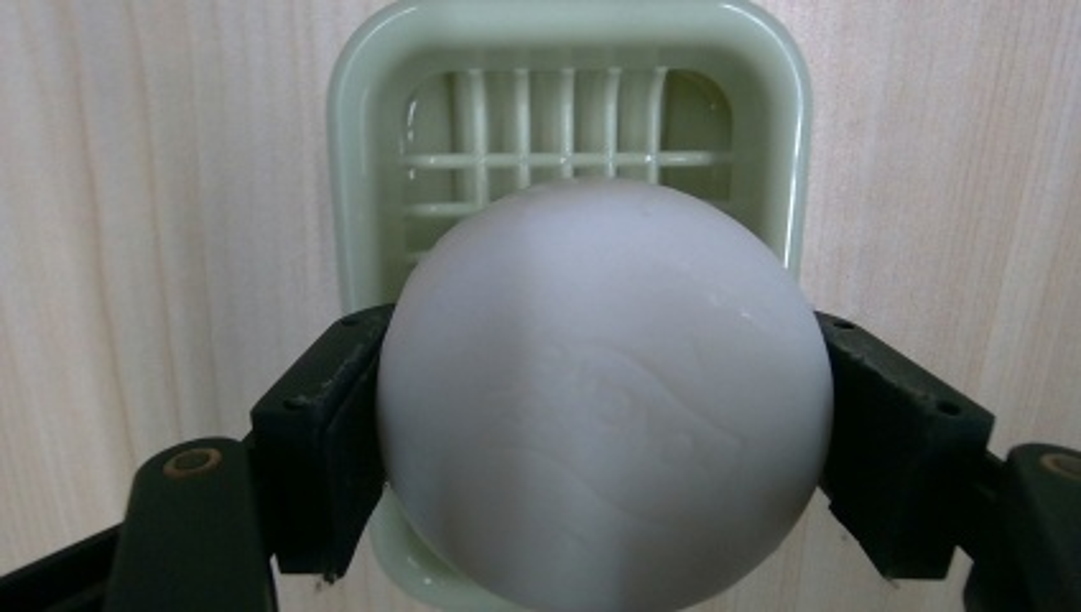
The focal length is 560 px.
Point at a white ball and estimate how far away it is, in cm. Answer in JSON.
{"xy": [605, 388], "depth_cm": 6.8}
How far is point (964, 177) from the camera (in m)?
0.130
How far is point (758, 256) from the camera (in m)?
0.073
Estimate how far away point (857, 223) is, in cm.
13.3
